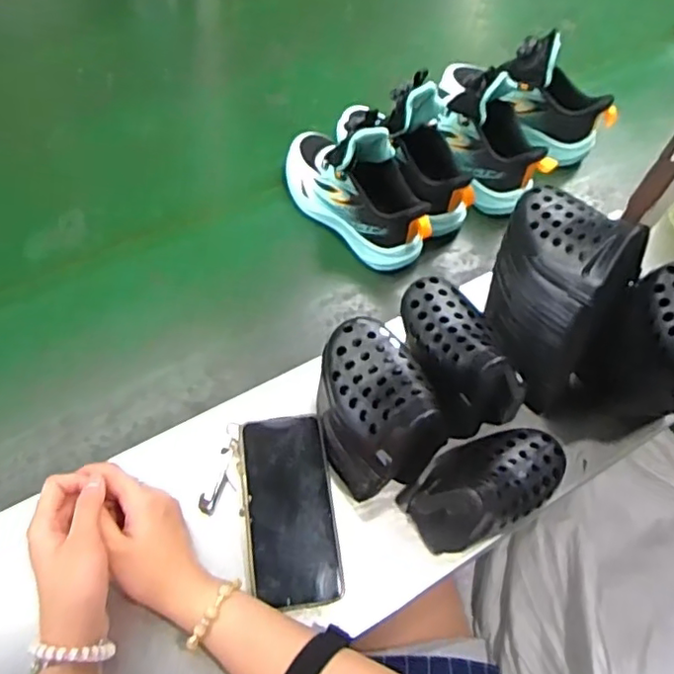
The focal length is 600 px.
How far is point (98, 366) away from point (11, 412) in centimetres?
8.9

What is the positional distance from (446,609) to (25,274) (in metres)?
0.570

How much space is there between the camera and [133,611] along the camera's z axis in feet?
1.574

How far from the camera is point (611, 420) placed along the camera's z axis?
0.592 metres

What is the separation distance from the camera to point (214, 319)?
0.652 metres

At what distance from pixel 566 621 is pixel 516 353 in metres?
0.464

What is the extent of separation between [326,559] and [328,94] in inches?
25.21

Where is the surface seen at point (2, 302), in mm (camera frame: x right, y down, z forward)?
(-352, -36, 634)

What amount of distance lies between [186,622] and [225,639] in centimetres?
3.3

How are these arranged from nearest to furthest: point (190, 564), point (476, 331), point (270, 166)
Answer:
point (190, 564), point (476, 331), point (270, 166)

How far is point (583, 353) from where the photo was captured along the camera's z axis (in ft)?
1.824

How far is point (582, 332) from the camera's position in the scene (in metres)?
0.531

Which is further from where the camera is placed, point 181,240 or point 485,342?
point 181,240

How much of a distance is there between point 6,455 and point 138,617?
204mm

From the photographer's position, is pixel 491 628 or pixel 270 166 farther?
pixel 491 628

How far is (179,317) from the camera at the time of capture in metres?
0.649

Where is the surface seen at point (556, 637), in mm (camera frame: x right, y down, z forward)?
(300, 411, 822)

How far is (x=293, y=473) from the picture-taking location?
1.723 feet

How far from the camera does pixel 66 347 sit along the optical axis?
61.2 cm

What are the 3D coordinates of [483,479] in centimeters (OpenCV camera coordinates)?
(11.7, 11.4, 48.0)

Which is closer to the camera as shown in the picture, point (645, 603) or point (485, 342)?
point (485, 342)

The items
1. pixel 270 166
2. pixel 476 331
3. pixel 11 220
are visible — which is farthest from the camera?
pixel 270 166

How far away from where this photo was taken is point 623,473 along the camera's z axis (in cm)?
96.7
